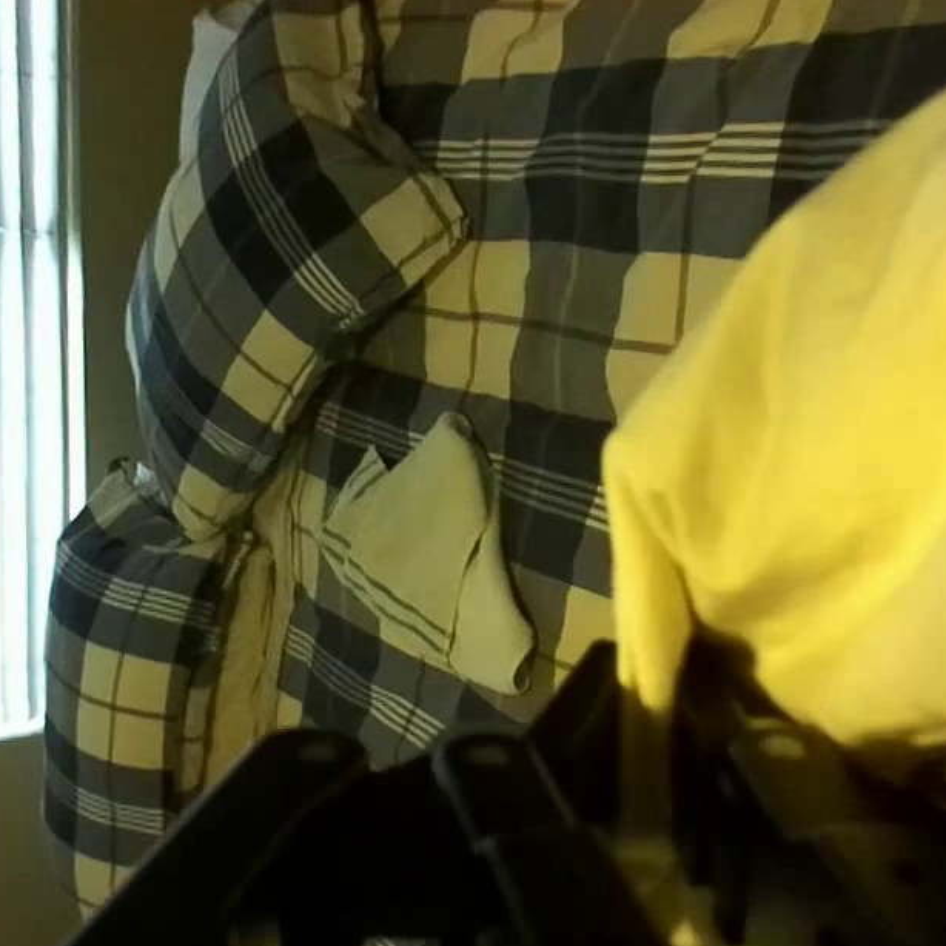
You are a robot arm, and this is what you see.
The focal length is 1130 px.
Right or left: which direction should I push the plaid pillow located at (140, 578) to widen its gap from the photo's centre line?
left
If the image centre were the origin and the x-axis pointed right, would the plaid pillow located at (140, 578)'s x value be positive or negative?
negative
